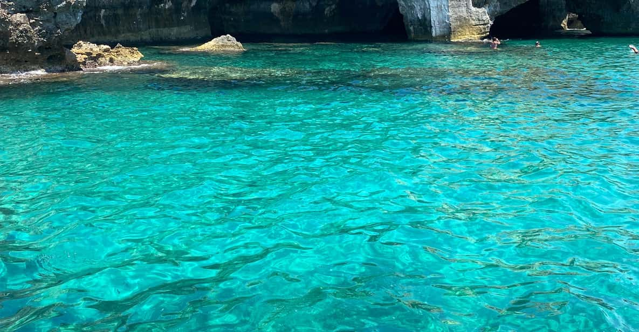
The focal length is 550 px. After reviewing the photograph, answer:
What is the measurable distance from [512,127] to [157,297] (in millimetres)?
7066

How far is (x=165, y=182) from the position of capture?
7137 mm

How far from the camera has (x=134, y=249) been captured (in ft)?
17.3

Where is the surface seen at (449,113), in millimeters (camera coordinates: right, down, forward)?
(2512, -1016, 10664)

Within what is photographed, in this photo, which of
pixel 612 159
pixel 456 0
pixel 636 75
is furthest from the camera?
pixel 456 0

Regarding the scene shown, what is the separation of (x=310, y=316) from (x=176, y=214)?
253cm

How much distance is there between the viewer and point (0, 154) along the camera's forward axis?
8.58m

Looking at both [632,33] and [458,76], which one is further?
[632,33]

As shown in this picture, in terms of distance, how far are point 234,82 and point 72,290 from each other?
11.1m

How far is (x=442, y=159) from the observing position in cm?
786

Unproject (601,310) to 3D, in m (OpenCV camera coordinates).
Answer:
(2.13, 1.09, 4.17)

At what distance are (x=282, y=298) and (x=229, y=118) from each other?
701cm

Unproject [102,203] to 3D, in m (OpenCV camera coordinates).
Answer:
(-2.54, 0.44, 6.45)

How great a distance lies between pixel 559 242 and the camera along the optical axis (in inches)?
208

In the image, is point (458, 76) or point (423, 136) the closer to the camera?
point (423, 136)

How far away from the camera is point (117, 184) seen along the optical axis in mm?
7082

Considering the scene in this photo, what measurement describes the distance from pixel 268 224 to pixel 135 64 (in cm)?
1456

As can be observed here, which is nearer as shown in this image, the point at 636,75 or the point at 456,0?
the point at 636,75

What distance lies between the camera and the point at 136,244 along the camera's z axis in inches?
212

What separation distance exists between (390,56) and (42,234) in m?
15.8

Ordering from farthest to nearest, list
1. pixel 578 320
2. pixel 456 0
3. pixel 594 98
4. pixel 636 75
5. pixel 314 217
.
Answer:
pixel 456 0 → pixel 636 75 → pixel 594 98 → pixel 314 217 → pixel 578 320

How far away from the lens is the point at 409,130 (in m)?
9.55

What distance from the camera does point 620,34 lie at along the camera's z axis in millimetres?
25156
